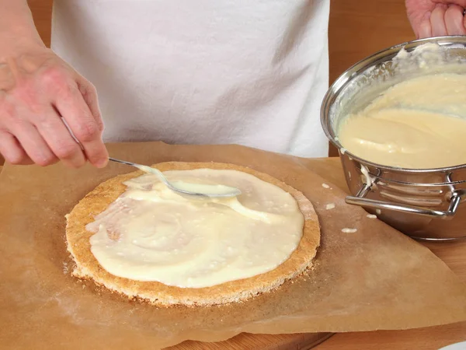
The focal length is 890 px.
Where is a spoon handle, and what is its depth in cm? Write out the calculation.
Location: (144, 169)
Opposite edges: (109, 157), (171, 183)
Apparent size = √((171 − 109)² + (183 − 157)²) = 67 px
True size ≈ 6.6 cm
Depth = focal length × true size ÷ apparent size = 890 × 6.6 ÷ 67 = 87.7 cm
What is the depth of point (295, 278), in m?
0.782
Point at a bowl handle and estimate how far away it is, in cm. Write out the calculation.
Location: (405, 207)
Opposite edges: (346, 201), (457, 207)
Apparent size = √((457 − 346)² + (207 − 201)²) = 111 px
True size ≈ 9.5 cm
Depth = focal length × true size ÷ apparent size = 890 × 9.5 ÷ 111 = 76.2 cm
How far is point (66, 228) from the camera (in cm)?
83.2
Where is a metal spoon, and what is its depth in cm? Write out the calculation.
Location: (186, 186)
Opposite edges: (109, 158), (239, 194)
Apparent size = √((239 − 109)² + (194 − 158)²) = 135 px
True size ≈ 13.1 cm
Depth = focal length × true size ÷ apparent size = 890 × 13.1 ÷ 135 = 86.4 cm
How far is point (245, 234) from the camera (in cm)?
80.6
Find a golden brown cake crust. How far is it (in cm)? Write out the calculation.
Location: (175, 292)
Opposite edges: (68, 241), (313, 255)
Apparent size = √((313 − 68)² + (255 − 241)²) = 245 px
True size ≈ 21.6 cm
Depth = focal length × true size ÷ apparent size = 890 × 21.6 ÷ 245 = 78.5 cm
